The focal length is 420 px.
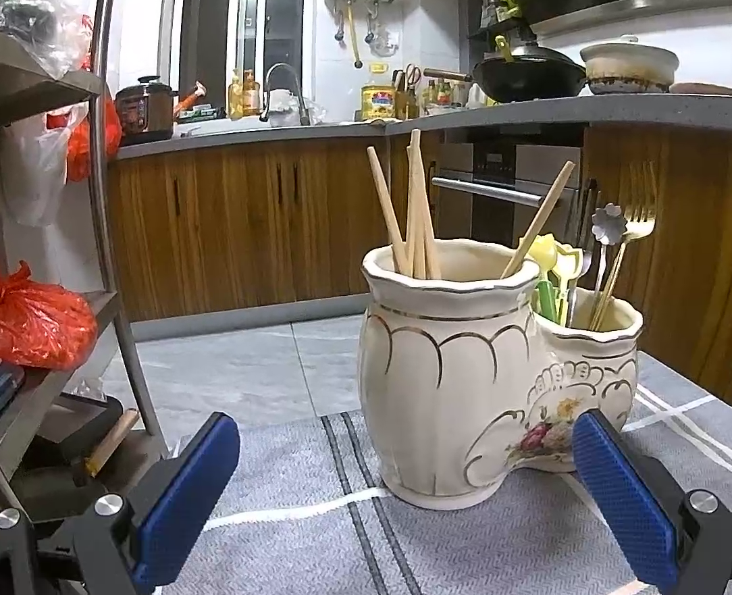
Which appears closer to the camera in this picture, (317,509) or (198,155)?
(317,509)

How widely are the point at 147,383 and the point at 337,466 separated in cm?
128.5

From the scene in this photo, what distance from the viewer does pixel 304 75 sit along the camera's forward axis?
1.963 metres

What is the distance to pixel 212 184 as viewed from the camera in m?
1.452

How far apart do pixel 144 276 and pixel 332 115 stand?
1211 millimetres

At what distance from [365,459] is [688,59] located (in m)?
1.270

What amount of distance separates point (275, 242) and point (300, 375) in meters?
0.545

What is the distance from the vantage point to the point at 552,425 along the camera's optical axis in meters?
0.200

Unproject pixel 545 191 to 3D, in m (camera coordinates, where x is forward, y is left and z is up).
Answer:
(0.727, -0.342, 0.206)

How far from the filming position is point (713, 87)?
41.7 cm

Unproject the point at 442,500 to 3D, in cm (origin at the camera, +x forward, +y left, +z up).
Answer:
(20.5, -4.0, -11.1)

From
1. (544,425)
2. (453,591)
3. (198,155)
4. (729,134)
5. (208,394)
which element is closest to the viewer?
(453,591)

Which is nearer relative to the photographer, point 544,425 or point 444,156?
point 544,425

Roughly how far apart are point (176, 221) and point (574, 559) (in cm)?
159.5

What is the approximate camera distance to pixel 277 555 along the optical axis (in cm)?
17.9

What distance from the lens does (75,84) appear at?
49.5cm

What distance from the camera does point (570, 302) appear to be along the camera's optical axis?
9.93 inches

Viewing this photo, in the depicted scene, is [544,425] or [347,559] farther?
[544,425]

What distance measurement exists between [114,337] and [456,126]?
1.498 m

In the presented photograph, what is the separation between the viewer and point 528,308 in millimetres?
183

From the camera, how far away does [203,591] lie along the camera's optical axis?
0.153m

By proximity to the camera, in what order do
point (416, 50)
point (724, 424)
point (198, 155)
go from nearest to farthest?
point (724, 424) → point (198, 155) → point (416, 50)

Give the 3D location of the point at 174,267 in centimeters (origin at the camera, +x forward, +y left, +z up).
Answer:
(151.0, 75.3, 12.0)
